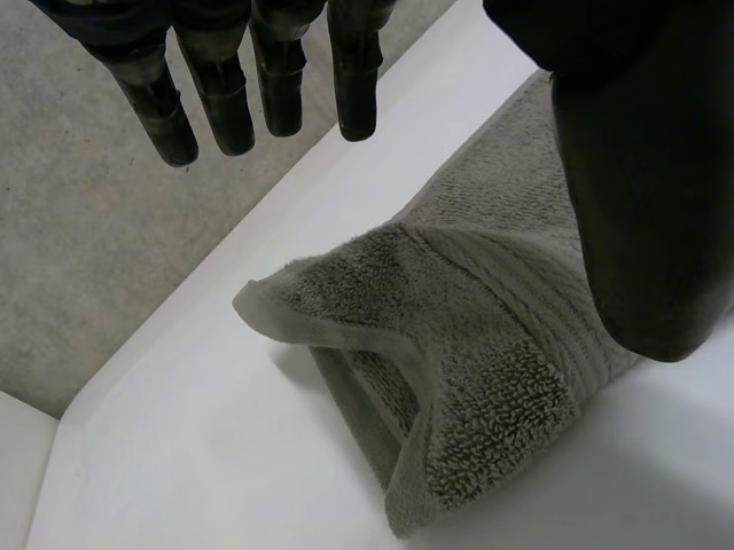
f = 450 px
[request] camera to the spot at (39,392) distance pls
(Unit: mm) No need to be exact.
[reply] 582
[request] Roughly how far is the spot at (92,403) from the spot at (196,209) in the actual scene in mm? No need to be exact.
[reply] 277
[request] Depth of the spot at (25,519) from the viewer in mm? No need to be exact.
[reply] 407
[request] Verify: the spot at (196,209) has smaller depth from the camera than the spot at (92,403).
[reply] nope
